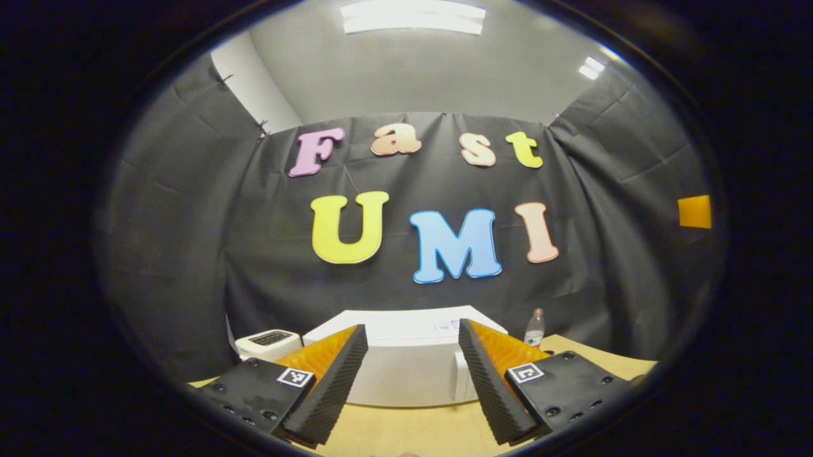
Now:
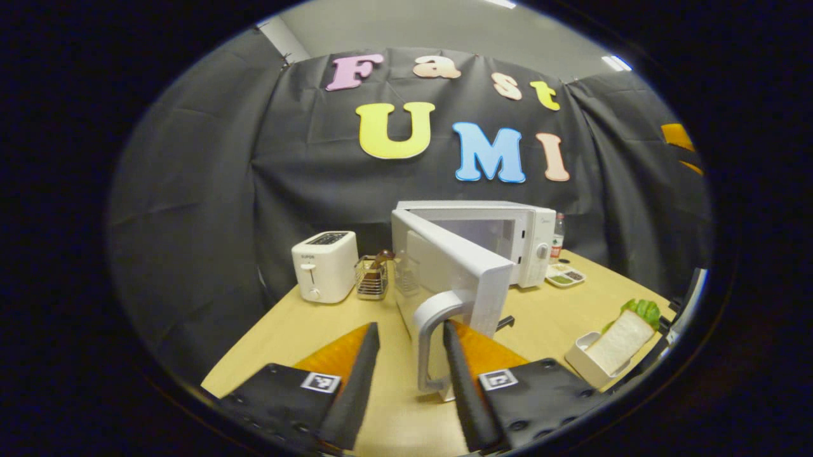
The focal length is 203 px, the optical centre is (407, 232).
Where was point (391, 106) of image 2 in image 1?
[344, 199]
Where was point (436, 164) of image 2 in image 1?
[393, 266]
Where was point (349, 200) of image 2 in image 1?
[303, 301]
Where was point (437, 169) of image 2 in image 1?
[395, 271]
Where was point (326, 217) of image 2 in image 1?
[285, 313]
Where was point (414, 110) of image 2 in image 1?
[366, 202]
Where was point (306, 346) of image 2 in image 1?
out of view
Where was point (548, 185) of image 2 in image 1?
[532, 269]
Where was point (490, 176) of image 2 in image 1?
[456, 274]
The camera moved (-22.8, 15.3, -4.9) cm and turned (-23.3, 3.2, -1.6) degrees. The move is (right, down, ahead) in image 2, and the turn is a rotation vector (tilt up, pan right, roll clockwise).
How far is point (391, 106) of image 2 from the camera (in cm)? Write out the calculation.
Same point in image 1: (344, 199)
Lens distortion: too large to triangulate
Depth by eye ≈ 74.4 cm
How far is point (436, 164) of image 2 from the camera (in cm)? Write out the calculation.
Same point in image 1: (393, 266)
Lens distortion: too large to triangulate
Depth by eye ≈ 80.7 cm
